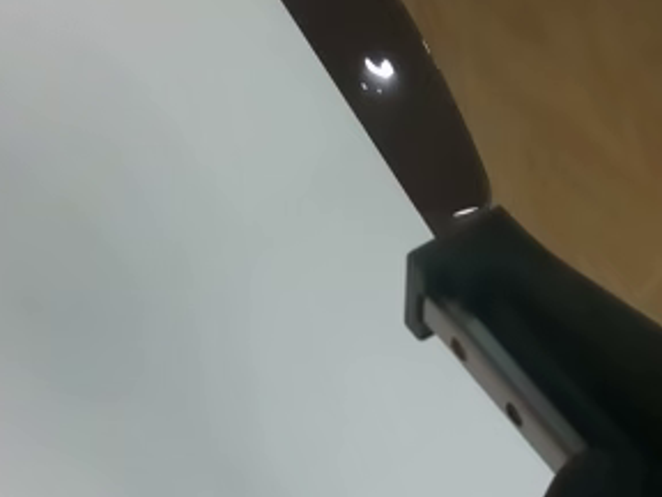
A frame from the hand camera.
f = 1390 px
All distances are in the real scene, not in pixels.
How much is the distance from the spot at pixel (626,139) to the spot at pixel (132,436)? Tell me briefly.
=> My estimate is 2064 millimeters.
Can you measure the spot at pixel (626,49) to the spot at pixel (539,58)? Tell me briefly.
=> Close to 330 millimeters.
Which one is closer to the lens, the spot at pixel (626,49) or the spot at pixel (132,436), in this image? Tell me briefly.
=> It's the spot at pixel (132,436).
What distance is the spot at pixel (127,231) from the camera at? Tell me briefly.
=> The depth is 399 millimeters.
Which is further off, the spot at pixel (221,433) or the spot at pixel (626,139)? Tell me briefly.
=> Farther: the spot at pixel (626,139)
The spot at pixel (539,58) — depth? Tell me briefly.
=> 2258 millimeters from the camera.
